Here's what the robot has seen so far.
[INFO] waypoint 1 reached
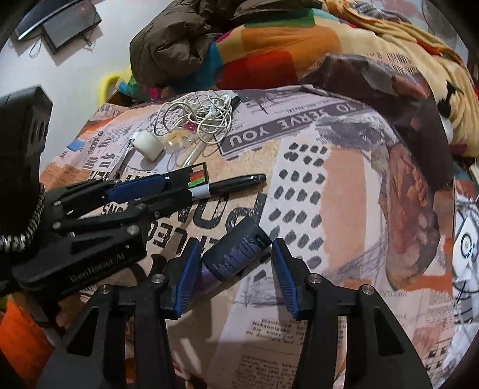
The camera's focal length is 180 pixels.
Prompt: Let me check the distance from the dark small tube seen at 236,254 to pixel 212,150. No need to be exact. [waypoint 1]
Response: About 13 cm, straight-line.

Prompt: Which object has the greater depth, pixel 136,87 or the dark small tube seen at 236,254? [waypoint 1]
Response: The more distant is pixel 136,87.

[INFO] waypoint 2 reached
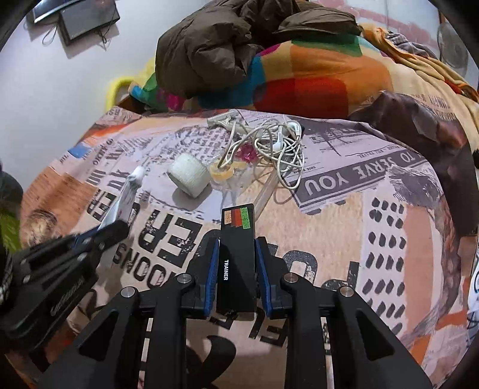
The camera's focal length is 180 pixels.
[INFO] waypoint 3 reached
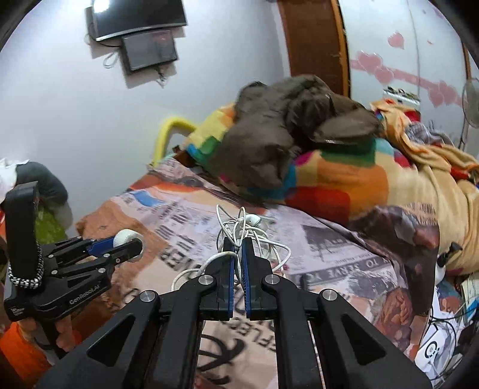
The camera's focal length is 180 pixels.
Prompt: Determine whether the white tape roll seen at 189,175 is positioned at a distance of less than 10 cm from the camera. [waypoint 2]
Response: no

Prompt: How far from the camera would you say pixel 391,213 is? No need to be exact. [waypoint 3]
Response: Somewhere near 28 cm.

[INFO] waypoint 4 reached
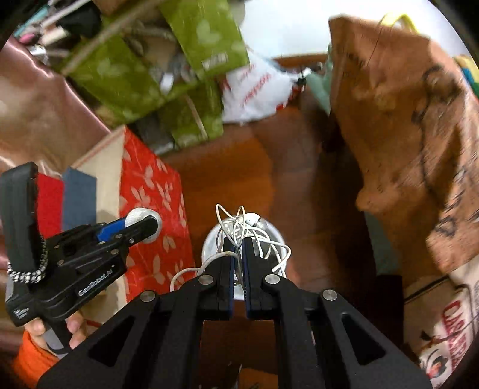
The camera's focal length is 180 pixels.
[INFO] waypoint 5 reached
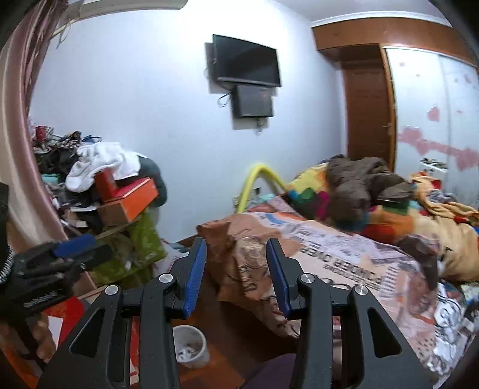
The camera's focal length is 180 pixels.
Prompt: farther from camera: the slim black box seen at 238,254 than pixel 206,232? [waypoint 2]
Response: no

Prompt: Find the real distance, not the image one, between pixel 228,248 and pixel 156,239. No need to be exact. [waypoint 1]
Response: It comes to 9 cm.

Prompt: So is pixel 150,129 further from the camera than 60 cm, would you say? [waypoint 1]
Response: no

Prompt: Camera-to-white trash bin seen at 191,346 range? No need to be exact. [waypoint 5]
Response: That's 67 cm.

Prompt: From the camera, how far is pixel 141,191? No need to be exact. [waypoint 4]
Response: The camera is 41 cm from pixel 141,191.

